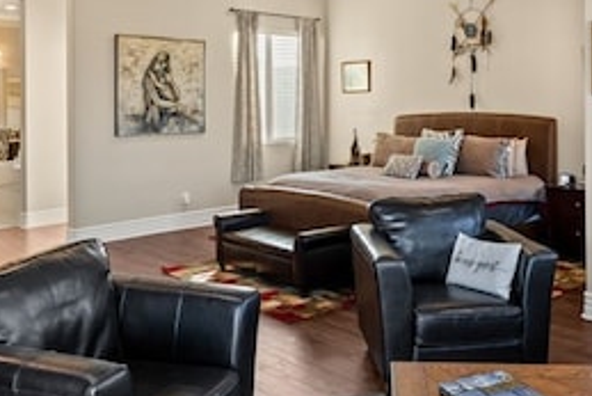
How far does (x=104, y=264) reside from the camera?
9.19 ft

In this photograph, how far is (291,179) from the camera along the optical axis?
6319 millimetres

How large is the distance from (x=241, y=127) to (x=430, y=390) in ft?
19.7

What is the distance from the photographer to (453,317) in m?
3.12

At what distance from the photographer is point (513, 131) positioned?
256 inches

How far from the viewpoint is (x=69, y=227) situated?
705 centimetres

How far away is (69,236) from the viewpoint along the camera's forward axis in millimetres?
7068

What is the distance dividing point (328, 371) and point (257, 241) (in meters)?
1.76

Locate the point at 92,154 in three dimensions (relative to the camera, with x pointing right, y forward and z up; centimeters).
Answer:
(-205, 696, 48)

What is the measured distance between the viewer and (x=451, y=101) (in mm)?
7260

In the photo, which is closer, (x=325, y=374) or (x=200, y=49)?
(x=325, y=374)

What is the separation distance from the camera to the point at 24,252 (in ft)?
22.3

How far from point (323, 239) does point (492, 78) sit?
3.12 meters

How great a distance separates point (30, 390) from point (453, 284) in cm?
216

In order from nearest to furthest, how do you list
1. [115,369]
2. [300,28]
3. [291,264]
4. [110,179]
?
1. [115,369]
2. [291,264]
3. [110,179]
4. [300,28]

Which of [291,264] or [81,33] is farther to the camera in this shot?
[81,33]

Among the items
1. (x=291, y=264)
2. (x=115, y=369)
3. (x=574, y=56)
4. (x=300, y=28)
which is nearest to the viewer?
(x=115, y=369)

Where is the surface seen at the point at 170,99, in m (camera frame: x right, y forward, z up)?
(-1.37, 7.41, 1.12)

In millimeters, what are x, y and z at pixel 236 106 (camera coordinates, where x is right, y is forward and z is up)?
(-694, 7947, 1123)

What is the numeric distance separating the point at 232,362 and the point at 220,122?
18.3 feet

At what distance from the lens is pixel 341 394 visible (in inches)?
133

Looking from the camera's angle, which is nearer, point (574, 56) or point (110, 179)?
point (574, 56)

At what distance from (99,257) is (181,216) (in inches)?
195
